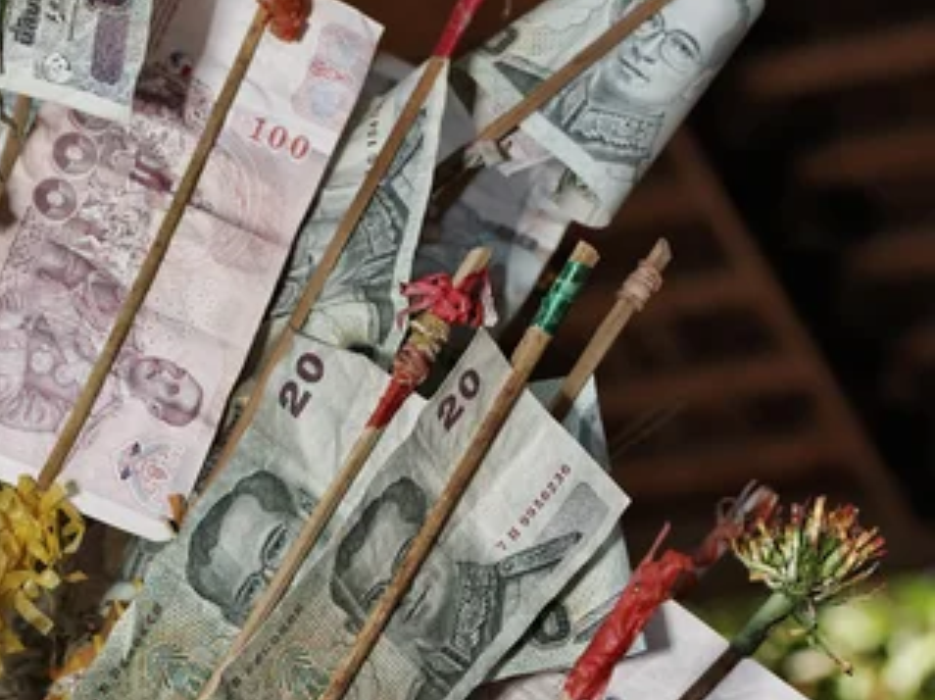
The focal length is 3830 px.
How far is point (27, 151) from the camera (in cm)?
101.4
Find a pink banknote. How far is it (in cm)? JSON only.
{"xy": [113, 230], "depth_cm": 101.3}
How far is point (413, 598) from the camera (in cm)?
98.6
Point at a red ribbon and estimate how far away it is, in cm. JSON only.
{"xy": [660, 592], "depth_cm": 93.7}
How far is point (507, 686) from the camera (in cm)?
101.4
